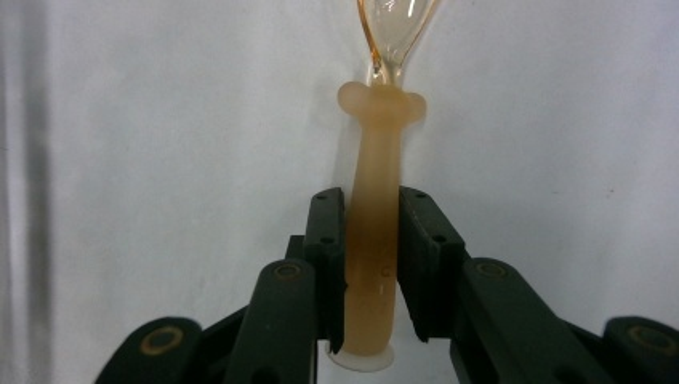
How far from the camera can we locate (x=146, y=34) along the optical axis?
0.333 feet

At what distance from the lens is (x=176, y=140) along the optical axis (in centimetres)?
10.6

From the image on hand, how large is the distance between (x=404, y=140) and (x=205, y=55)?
0.208ft

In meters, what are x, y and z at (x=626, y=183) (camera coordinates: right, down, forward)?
(0.088, -0.003, 0.106)

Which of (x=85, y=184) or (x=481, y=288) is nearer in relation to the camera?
(x=481, y=288)

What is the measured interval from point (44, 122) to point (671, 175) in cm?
19.3

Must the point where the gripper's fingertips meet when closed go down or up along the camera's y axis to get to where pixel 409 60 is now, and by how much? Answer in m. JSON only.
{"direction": "up", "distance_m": 0.045}

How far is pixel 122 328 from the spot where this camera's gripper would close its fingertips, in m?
0.09

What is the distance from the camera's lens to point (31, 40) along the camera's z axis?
0.10m

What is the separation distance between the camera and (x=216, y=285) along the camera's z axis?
0.369ft

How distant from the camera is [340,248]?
0.238 ft

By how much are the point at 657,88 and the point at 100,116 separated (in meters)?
0.17

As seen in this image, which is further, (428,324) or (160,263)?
(160,263)

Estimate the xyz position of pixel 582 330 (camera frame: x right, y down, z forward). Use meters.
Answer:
(0.044, 0.025, 0.063)

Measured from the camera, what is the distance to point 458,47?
10.1 centimetres

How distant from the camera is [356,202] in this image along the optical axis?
89 millimetres

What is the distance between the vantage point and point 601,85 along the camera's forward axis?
0.334 feet

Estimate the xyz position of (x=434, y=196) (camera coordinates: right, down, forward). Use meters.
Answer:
(0.029, 0.001, 0.107)

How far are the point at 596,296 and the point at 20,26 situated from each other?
196 millimetres

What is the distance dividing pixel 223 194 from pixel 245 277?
0.03 m

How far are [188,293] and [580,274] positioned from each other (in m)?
0.13

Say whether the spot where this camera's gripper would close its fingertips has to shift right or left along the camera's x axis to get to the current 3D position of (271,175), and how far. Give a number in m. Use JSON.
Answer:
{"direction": "left", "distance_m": 0.030}

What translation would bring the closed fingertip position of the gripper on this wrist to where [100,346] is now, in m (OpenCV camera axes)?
(-0.090, 0.044, 0.002)

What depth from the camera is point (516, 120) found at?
0.340 feet

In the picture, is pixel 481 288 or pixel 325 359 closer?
pixel 481 288
